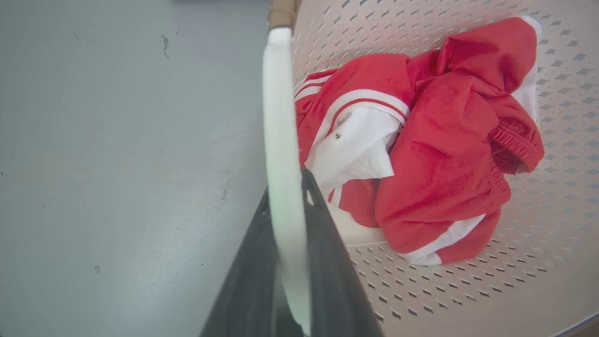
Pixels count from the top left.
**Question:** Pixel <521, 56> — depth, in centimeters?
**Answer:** 12.9cm.

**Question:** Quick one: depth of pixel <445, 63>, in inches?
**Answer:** 5.9in.

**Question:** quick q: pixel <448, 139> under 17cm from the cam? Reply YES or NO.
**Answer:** YES.

